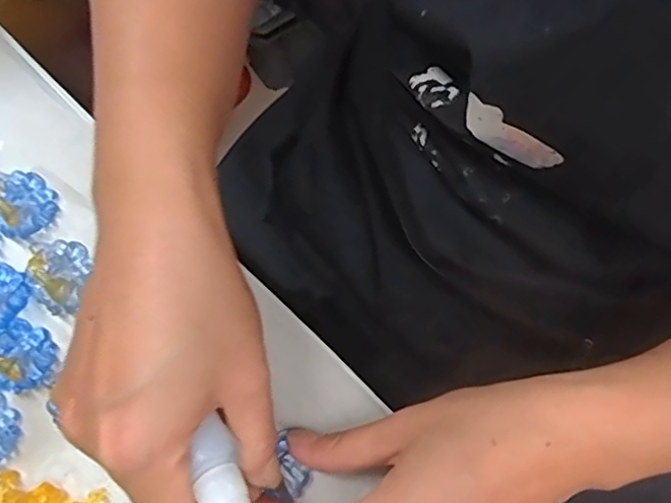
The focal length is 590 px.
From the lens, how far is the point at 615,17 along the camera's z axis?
0.548ft

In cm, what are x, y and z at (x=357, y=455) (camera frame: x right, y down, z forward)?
(0.9, 7.8, 22.3)

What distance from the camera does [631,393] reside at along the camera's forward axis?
19.7cm

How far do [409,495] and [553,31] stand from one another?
0.154 meters

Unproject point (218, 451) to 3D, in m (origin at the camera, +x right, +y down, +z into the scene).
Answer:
(-0.039, 0.068, 0.203)

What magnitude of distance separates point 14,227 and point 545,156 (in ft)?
0.794

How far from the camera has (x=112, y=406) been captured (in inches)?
7.26

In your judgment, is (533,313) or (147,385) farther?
(533,313)

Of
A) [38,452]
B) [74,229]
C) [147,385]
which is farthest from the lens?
[74,229]

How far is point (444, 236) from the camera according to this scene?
12.16 inches

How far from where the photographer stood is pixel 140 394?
0.182 meters

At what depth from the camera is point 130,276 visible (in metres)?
0.193

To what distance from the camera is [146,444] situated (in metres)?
0.183

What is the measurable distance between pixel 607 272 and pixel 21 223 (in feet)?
0.936

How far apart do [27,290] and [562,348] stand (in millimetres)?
281

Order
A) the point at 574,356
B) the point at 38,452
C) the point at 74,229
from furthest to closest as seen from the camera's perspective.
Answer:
1. the point at 574,356
2. the point at 74,229
3. the point at 38,452

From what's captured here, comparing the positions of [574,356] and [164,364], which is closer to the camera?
[164,364]

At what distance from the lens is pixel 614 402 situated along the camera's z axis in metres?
0.197

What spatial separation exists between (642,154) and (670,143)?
11mm

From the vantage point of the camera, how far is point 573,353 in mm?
337

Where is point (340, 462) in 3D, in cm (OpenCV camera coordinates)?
(0.3, 8.2, 22.6)

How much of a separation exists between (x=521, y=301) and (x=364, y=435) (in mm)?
143

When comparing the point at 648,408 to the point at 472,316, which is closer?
the point at 648,408
